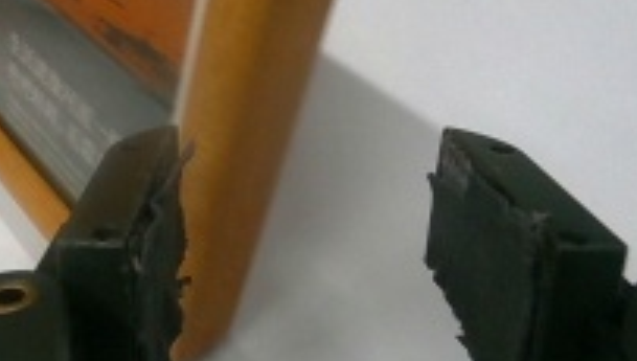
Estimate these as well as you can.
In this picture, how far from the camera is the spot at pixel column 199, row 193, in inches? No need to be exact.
5 inches
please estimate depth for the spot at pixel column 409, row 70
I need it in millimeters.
228 millimeters
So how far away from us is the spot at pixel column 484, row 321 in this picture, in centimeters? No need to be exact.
9 centimeters
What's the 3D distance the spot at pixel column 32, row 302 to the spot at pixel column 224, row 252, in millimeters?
78 millimeters
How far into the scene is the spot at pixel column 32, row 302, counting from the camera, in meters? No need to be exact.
0.06 meters
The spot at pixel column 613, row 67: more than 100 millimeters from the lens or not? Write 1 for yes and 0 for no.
1
